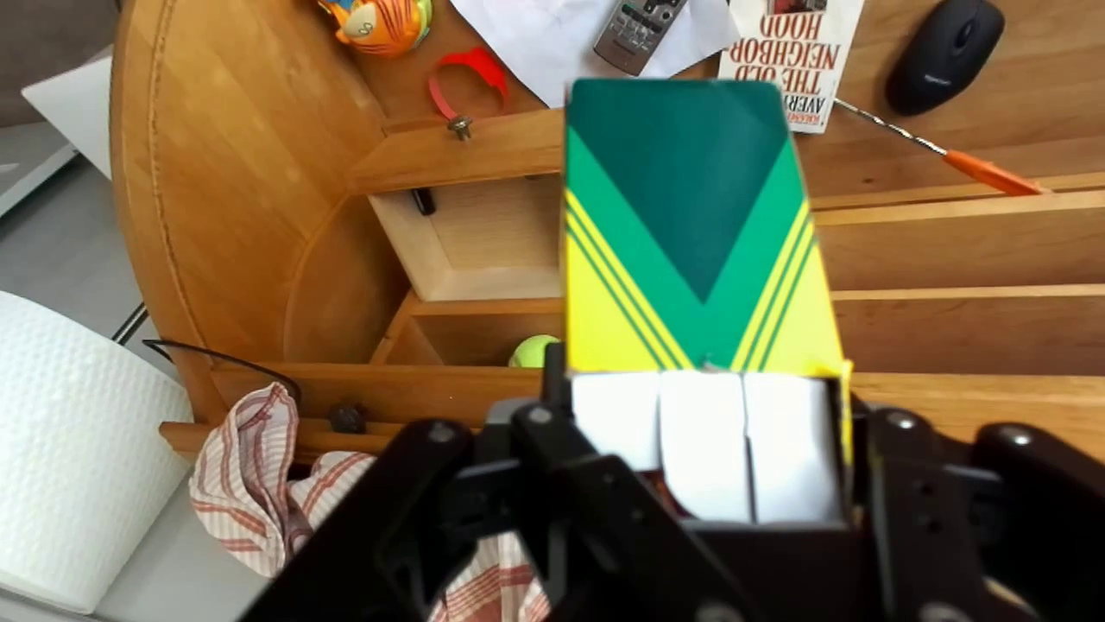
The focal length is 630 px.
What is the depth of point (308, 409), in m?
0.505
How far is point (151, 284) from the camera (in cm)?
49.7
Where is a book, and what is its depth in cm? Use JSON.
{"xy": [792, 46], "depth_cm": 54.7}
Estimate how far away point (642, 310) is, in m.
0.144
